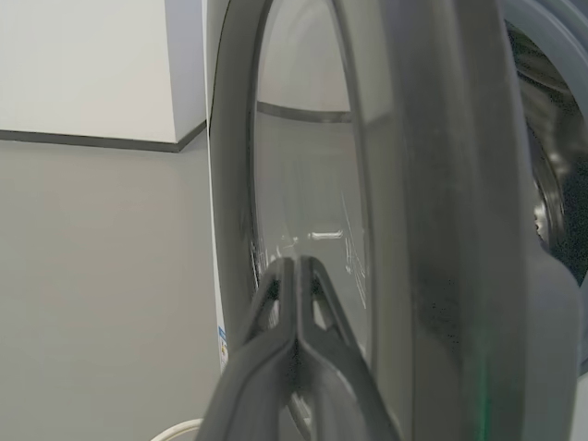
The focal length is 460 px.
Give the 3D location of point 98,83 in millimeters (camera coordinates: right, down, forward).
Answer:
(-616, -433, 1391)

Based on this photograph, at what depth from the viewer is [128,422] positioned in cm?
65.7

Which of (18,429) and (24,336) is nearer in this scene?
(18,429)

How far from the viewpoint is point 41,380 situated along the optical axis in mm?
704

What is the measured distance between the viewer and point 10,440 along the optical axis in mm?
616

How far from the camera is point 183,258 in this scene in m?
1.02

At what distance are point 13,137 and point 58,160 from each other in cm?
21.5

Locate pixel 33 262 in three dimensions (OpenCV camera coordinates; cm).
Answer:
(-55.6, 8.8, 96.0)

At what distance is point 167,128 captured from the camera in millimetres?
1476

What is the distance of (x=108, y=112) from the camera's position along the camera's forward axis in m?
1.44

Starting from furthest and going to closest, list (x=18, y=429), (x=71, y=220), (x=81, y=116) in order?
(x=81, y=116)
(x=71, y=220)
(x=18, y=429)

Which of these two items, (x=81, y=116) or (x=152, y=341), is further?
(x=81, y=116)

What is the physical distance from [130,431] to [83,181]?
0.88 m

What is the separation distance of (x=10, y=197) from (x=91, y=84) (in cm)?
43.5

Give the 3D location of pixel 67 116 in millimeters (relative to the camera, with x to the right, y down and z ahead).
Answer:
(-734, -338, 1436)

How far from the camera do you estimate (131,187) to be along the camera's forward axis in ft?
4.32

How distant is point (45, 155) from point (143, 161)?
31.6 cm

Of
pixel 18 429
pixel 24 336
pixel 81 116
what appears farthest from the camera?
pixel 81 116

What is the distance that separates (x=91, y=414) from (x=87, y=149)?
110.4 centimetres

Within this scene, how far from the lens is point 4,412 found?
65.0cm

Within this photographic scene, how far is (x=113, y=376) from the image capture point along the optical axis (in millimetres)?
726

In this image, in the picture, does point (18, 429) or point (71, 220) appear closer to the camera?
point (18, 429)

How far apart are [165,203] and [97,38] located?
1.862 ft
